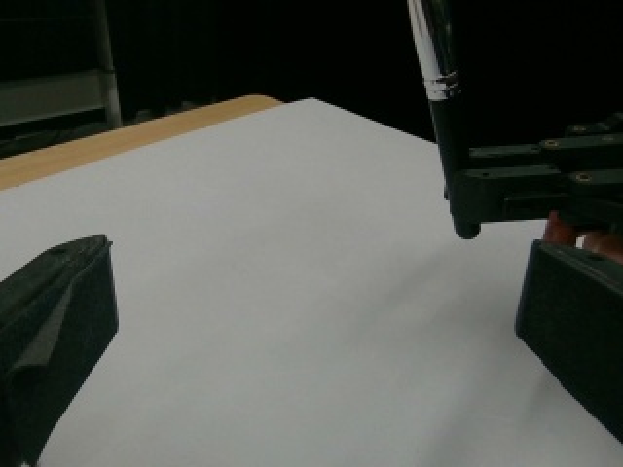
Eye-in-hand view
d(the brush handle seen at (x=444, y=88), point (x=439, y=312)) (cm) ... 16
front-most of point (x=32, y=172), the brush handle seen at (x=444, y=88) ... brush handle seen at (x=444, y=88)
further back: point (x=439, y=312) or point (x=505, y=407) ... point (x=439, y=312)
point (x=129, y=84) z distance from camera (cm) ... 198
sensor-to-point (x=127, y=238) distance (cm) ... 29
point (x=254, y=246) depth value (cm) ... 31
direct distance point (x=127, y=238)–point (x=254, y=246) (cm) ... 9
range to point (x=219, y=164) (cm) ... 40
